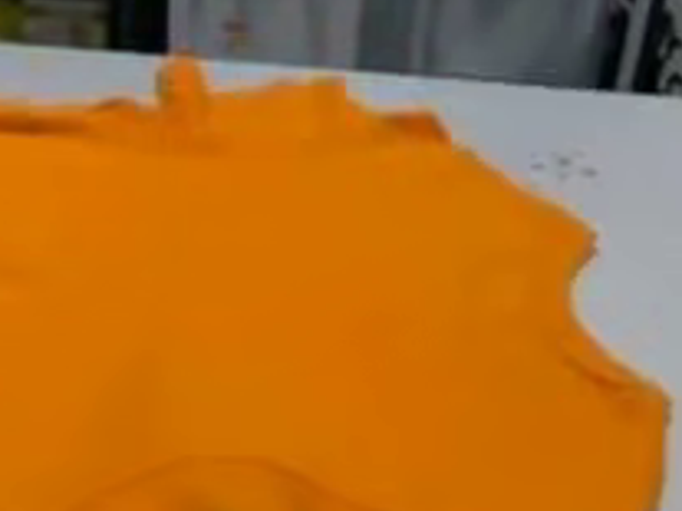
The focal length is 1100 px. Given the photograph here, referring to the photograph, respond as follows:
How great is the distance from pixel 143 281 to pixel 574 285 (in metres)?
0.189

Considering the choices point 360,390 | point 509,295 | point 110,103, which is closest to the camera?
point 360,390

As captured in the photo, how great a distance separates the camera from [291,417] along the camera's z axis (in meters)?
0.368

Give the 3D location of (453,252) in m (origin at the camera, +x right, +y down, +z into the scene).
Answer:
(0.049, 0.000, 0.498)

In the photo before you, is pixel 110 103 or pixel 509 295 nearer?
pixel 509 295

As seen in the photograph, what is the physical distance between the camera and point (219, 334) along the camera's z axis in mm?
414

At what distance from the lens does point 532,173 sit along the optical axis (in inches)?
24.42

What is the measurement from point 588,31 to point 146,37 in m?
0.790

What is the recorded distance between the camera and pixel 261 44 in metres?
1.725

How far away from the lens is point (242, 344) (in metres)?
0.411

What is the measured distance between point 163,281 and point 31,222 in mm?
83

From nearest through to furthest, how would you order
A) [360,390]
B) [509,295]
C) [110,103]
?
[360,390]
[509,295]
[110,103]

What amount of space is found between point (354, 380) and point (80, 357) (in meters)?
0.099

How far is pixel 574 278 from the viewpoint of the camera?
0.495 metres

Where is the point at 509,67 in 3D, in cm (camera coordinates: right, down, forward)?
(30.1, -33.6, 208.1)

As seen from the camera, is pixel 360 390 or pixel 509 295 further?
pixel 509 295

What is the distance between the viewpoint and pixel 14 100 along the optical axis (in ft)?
2.130

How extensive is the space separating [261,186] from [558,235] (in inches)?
5.74

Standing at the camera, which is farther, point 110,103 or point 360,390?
point 110,103

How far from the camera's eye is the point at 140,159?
57.0 centimetres

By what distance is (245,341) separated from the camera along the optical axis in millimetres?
414

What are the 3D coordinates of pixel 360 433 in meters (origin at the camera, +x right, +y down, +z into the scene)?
(0.006, 0.060, 0.364)

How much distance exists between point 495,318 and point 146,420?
0.157m
